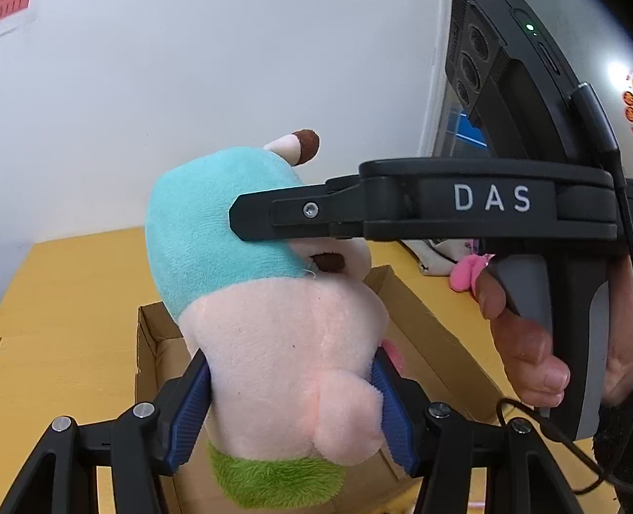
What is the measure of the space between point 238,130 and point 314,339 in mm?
707

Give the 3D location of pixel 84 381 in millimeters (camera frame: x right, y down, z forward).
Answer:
(-311, 168, 281)

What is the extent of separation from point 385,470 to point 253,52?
0.839 m

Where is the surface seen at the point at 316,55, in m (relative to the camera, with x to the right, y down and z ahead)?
(0.012, -0.528, 0.644)

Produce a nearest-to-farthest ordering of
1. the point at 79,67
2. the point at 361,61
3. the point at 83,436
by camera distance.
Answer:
the point at 83,436 → the point at 79,67 → the point at 361,61

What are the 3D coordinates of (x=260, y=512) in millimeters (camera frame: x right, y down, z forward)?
(-49, 253, 207)

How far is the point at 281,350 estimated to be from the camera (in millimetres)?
94

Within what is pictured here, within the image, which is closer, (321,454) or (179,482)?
(321,454)

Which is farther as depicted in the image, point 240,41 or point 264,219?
point 240,41

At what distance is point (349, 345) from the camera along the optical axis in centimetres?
9.9

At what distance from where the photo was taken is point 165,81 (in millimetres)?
536

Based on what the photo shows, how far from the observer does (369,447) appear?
0.089m

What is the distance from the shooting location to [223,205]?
0.105 m

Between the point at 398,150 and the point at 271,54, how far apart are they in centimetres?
51.9

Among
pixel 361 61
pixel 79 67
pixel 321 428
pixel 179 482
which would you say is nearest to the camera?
pixel 321 428

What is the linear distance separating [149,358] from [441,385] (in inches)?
16.11

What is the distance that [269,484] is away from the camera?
0.087m

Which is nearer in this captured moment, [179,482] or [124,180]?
[179,482]

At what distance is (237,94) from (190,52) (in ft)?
0.545

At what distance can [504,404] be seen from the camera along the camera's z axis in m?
0.294

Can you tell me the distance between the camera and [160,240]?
10.2 cm

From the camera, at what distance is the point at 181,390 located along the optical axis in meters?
0.079

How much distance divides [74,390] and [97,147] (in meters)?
0.563
